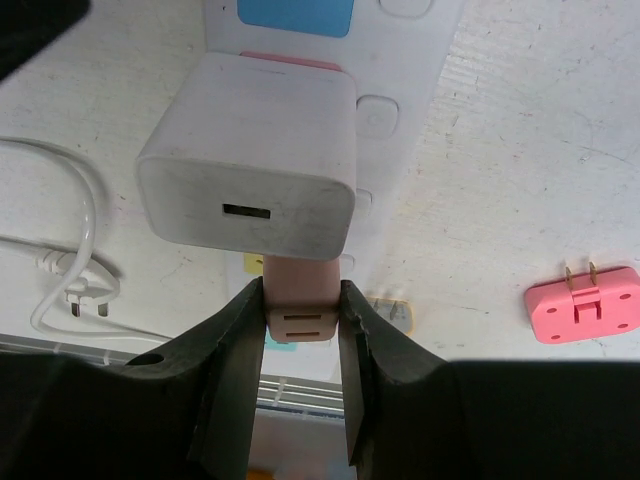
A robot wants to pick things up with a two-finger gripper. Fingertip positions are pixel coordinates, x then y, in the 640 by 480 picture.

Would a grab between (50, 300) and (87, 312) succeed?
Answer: No

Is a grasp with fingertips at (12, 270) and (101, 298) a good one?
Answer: Yes

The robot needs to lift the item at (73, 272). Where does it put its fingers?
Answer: [[35, 276], [80, 294]]

